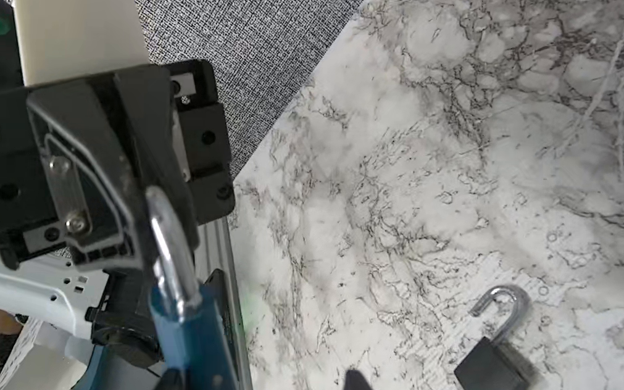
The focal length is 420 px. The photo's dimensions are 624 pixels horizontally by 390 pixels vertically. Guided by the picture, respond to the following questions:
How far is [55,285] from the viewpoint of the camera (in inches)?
15.18

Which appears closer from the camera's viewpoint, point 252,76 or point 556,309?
point 556,309

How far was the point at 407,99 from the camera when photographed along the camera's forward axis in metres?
0.43

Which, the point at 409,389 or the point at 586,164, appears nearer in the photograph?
the point at 586,164

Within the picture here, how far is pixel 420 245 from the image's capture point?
13.34 inches

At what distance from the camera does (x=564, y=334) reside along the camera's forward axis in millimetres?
243

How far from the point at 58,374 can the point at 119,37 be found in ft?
2.83

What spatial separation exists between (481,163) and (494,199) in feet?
0.11

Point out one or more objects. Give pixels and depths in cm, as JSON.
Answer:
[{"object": "open silver shackle", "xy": [521, 302], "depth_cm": 26.5}, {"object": "small blue metal padlock", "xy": [202, 365], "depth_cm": 9.3}]

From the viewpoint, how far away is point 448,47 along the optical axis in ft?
1.35

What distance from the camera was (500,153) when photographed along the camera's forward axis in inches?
12.51

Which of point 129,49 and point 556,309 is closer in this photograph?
point 129,49

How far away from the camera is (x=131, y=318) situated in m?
0.41

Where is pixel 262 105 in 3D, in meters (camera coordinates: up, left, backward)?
(0.149, 0.091, -0.711)

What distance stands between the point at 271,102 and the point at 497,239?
1.628 feet

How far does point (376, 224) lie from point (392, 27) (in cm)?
25.4

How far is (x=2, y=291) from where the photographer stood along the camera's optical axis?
0.37 metres

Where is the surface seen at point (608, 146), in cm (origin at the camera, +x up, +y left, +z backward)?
(2.8, -17.2, -26.4)
